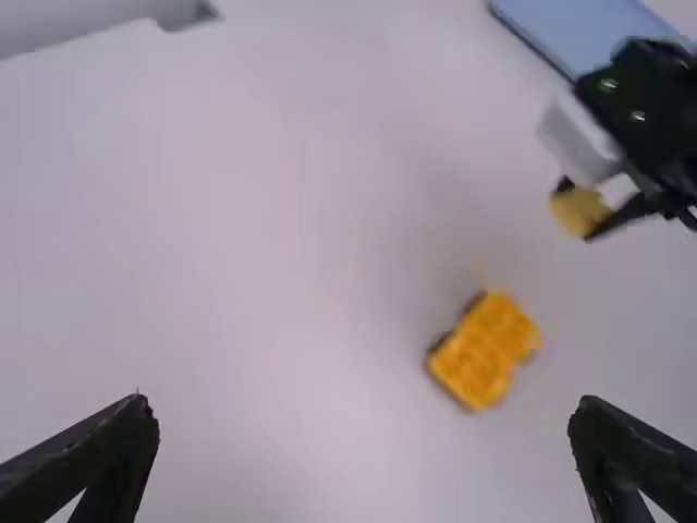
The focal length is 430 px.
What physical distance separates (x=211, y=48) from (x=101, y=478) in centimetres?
43.7

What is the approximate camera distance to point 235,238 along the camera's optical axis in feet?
1.116

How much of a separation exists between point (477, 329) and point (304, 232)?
0.160 metres

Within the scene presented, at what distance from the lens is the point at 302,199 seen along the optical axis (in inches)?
14.55

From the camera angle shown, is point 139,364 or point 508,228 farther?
point 508,228

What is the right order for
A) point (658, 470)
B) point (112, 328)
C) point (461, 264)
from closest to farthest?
1. point (658, 470)
2. point (112, 328)
3. point (461, 264)

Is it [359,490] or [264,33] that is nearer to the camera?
[359,490]

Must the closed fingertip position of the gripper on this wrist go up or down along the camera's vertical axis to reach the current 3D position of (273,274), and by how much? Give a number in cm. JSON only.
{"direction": "up", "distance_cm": 2.8}

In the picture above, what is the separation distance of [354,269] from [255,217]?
0.093m

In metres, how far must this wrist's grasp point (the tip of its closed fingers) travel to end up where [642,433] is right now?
0.054

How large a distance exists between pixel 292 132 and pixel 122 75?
0.160 metres

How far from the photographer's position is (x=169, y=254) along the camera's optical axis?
1.055 ft

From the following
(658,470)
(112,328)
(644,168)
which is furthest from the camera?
(112,328)

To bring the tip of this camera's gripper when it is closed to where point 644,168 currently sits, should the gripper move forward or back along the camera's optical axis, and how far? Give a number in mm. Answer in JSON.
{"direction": "forward", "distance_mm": 75}

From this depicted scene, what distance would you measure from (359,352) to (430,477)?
0.101 meters

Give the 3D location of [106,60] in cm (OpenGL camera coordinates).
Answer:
(-23.0, 18.7, -38.4)

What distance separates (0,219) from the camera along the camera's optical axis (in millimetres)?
303

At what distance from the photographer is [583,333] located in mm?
380

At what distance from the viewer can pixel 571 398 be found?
1.152 ft

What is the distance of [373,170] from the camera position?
1.319 ft

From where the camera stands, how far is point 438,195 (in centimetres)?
40.8

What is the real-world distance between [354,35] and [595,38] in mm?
359

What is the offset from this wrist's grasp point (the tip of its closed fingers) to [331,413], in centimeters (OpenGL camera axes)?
(-1.9, -7.0, -20.6)

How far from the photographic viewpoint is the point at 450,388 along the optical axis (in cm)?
32.7

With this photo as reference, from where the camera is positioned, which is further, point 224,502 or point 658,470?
point 224,502

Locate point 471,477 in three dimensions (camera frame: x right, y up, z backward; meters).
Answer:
(0.082, -0.153, -0.305)

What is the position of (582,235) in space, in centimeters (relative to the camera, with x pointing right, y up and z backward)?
(14.8, 2.0, -27.9)
